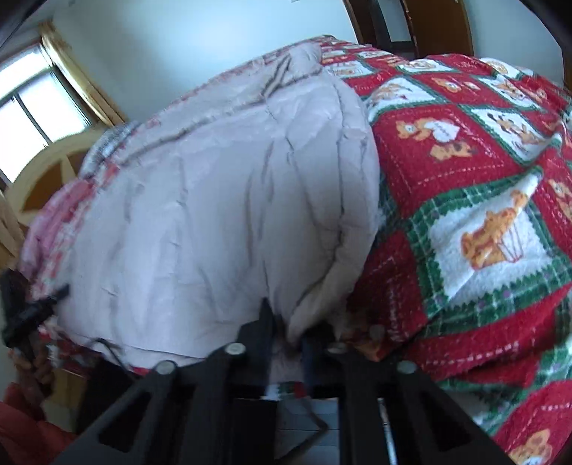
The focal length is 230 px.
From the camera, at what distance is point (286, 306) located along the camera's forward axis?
0.091 meters

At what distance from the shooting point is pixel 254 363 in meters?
0.066

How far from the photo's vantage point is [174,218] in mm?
172

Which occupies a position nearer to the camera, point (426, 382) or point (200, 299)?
point (426, 382)

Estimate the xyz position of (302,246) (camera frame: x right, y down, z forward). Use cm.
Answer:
(0.7, 0.6, 9.9)

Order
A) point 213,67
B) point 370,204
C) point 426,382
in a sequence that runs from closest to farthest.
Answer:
point 426,382
point 370,204
point 213,67

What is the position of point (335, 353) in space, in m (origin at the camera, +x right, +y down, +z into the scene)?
(0.017, 0.040, 0.067)

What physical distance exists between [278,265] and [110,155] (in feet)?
5.378

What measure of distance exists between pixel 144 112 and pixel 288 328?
2.790 m

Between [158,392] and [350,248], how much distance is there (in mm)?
88

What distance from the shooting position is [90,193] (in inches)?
27.97

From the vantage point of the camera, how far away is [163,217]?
18.1cm

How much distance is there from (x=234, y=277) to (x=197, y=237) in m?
0.048

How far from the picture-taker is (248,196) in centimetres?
12.8

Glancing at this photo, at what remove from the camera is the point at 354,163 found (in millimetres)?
110

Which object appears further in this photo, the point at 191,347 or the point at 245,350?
the point at 191,347

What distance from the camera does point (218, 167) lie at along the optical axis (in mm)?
177
